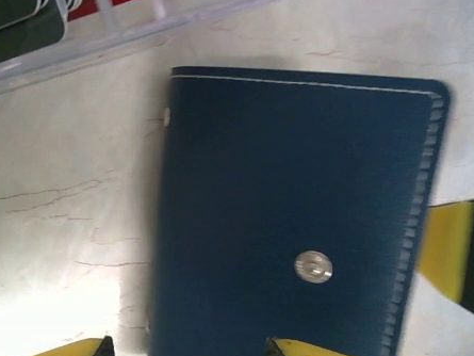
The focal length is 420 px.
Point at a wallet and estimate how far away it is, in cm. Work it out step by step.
Pixel: (297, 174)
Endpoints: (157, 235), (414, 261)
Size in the image = √((414 − 157)² + (261 − 235)²) = 258 px
True size ≈ 7.6 cm
Depth = focal length × true size / size in the image = 420 × 7.6 / 258 = 12.4 cm
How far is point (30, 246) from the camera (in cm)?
12.6
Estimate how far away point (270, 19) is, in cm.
16.2
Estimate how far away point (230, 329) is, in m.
0.129
